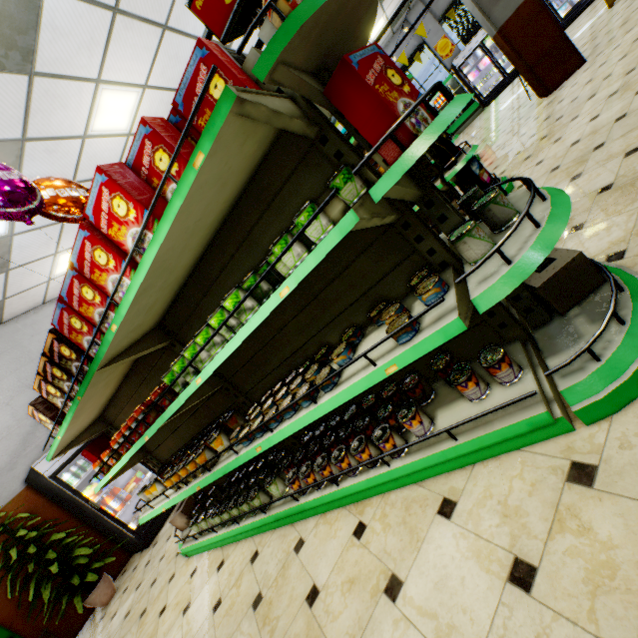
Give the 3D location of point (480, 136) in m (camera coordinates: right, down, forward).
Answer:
(4.67, -5.29, 9.24)

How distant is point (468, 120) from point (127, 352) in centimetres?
1647

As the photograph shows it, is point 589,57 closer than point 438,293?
No

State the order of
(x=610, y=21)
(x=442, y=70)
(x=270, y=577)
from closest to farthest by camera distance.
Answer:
(x=270, y=577)
(x=610, y=21)
(x=442, y=70)

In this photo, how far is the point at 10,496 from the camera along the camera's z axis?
5362 millimetres

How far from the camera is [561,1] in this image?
1143 cm

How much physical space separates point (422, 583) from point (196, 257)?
2154 millimetres

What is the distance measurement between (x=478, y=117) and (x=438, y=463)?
15.9 m

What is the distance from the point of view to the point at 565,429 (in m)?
1.40

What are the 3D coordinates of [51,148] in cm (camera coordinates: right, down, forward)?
(-380, -242, 452)

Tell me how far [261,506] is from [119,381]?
6.18 ft

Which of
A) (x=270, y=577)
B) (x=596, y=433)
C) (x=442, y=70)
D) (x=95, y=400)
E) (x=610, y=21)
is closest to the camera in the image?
(x=596, y=433)

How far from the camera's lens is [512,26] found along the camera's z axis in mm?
5849

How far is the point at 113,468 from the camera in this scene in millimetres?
3057

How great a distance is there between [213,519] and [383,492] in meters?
2.02

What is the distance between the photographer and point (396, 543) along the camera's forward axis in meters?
1.68

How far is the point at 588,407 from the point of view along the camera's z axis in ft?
4.34

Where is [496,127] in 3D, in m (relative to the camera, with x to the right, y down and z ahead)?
(4.59, -4.95, 8.25)

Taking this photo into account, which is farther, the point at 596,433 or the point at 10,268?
the point at 10,268

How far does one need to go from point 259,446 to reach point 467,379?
1376 mm

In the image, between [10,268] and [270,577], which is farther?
[10,268]

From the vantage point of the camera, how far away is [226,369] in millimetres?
2761

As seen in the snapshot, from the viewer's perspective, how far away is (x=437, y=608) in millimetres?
1307
